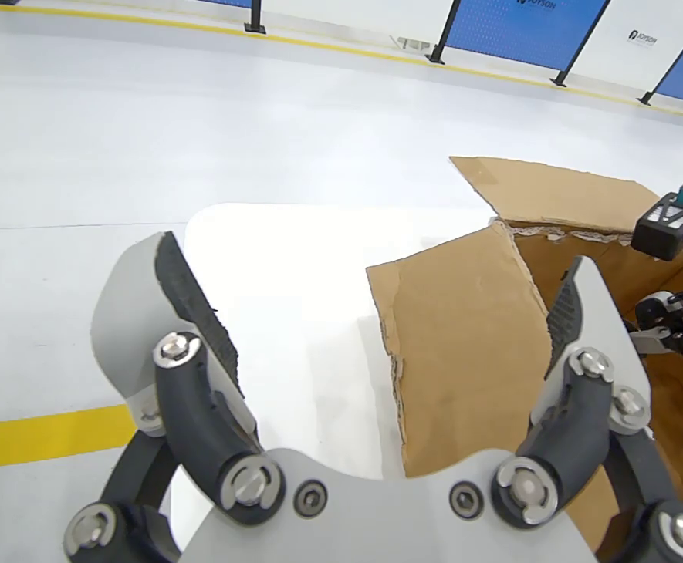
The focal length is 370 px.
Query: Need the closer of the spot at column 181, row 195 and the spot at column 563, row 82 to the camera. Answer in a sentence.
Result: Weighing the spot at column 181, row 195 against the spot at column 563, row 82 for camera distance, the nearer is the spot at column 181, row 195.
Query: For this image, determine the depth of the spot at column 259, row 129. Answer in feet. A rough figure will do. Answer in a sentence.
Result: In camera coordinates, the spot at column 259, row 129 has a depth of 6 feet.
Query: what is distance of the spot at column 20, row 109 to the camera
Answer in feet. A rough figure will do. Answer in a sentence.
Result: Looking through the camera, the spot at column 20, row 109 is about 5 feet away.
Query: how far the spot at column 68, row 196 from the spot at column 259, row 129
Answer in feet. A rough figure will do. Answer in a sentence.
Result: The straight-line distance between the spot at column 68, row 196 and the spot at column 259, row 129 is 3 feet.
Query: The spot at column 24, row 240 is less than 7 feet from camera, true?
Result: Yes
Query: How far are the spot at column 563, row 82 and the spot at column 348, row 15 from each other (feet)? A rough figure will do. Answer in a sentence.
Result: Measured point to point, the spot at column 563, row 82 and the spot at column 348, row 15 are 8 feet apart.
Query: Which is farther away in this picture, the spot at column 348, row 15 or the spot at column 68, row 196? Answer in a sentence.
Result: Between the spot at column 348, row 15 and the spot at column 68, row 196, the one lying at greater depth is the spot at column 348, row 15.
